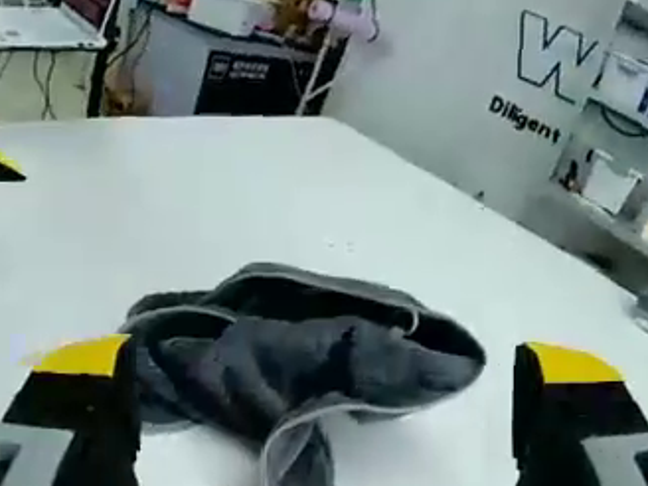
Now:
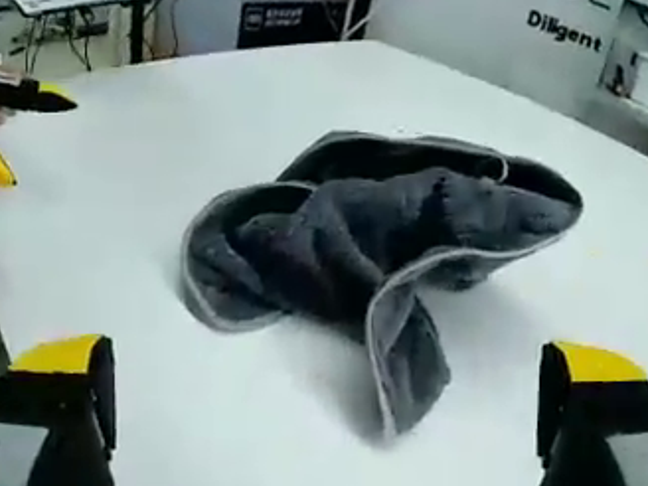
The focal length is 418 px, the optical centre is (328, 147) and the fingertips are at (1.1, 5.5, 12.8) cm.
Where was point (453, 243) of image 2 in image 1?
[352, 395]
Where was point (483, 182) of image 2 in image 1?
[391, 334]
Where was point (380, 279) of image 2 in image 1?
[281, 416]
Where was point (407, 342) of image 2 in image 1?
[302, 466]
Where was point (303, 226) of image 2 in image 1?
[215, 361]
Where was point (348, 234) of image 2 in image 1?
[258, 371]
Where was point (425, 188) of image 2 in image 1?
[335, 335]
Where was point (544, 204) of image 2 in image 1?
[445, 363]
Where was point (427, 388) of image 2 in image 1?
out of view
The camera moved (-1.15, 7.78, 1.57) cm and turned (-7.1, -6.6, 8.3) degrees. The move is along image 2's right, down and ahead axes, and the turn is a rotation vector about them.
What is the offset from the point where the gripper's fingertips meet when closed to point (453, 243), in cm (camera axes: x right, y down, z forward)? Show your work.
In image 1: (352, 395)
Lens distortion: too large to triangulate
Estimated depth ~ 28.2 cm
Right of the camera ~ 8.9 cm
Down from the camera ~ 6.9 cm
Offset = (right, down, depth) - fingertips = (8.9, 6.9, 28.2) - (1.1, 5.5, 12.8) = (7.8, 1.4, 15.4) cm
Between the fingers? no
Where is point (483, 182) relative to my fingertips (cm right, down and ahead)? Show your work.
In image 1: (391, 334)
Lens distortion: too large to triangulate
Estimated depth ~ 31.5 cm
Right of the camera ~ 12.3 cm
Down from the camera ~ 2.8 cm
Offset = (right, down, depth) - fingertips = (12.3, 2.8, 31.5) - (1.1, 5.5, 12.8) = (11.2, -2.7, 18.7) cm
Between the fingers? no
